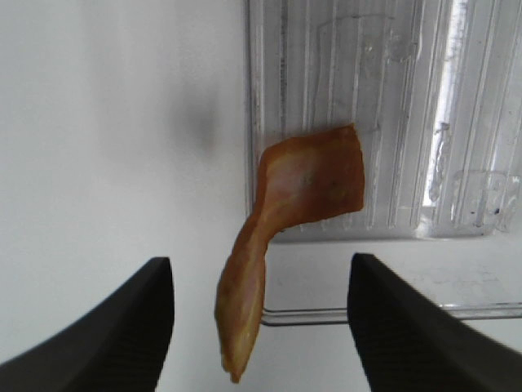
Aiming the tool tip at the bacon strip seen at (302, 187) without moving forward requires two centimetres to the right and zero centimetres up.
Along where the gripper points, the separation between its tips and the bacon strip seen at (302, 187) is seven centimetres.
